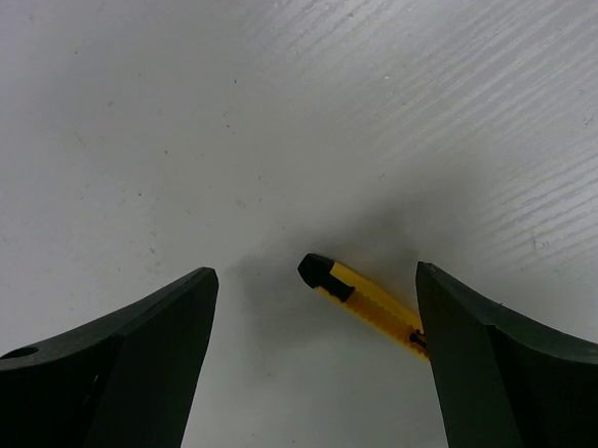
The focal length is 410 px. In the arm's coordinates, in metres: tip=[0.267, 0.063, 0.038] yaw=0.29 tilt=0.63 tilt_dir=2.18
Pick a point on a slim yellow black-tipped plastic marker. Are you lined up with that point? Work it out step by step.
Slim yellow black-tipped plastic marker: pixel (368, 307)
Spot straight below the gripper: (320, 267)
Offset right in the picture: about 0.019 m
Offset up in the picture: about -0.016 m
Picture right, in the arm's axes = (cos(yaw), sin(yaw)) = (cos(0.29), sin(0.29)) = (0.958, 0.286)
Picture up, in the arm's axes = (-sin(yaw), cos(yaw)) = (-0.286, 0.958)
Move = offset right * picture right + offset up * picture up = 0.019 * (0.958, 0.286) + (-0.016) * (-0.286, 0.958) = (0.023, -0.010) m
New position = tip + move = (0.267, 0.063) + (0.023, -0.010) = (0.290, 0.053) m
Distance to move = sqrt(0.023^2 + (-0.010)^2) = 0.025 m
Lined up (within 0.02 m)? 0.025 >= 0.02, so no
